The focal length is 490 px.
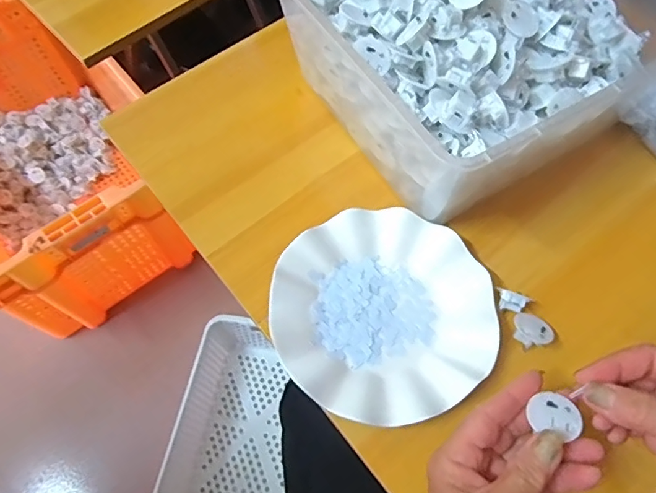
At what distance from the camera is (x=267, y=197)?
0.49m

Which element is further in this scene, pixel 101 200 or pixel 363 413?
pixel 101 200

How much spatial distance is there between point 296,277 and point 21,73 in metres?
0.97

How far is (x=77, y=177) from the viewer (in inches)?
42.50

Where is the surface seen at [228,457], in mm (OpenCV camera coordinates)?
(-170, 361, 846)

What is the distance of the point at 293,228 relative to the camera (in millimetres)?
487

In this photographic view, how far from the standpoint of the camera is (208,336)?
0.86 meters

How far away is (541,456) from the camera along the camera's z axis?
29.7 centimetres

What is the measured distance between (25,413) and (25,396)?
0.119ft

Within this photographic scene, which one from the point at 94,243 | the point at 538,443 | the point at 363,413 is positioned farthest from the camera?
the point at 94,243

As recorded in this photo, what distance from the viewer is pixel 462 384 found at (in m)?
0.38

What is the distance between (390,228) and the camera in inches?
17.71

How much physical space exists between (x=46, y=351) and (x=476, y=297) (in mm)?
1000

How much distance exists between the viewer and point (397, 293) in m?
0.44

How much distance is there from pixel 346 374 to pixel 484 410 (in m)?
0.12

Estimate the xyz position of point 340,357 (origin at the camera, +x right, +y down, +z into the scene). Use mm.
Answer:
(10, 91, 408)

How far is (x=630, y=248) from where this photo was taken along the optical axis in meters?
0.48

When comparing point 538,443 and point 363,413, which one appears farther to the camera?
point 363,413

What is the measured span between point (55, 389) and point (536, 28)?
42.63 inches

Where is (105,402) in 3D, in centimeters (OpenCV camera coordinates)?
(-49.4, 34.6, 109.8)

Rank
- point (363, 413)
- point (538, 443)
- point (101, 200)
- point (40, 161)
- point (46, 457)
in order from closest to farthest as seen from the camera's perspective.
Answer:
point (538, 443) < point (363, 413) < point (101, 200) < point (46, 457) < point (40, 161)

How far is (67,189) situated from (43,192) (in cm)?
4.5
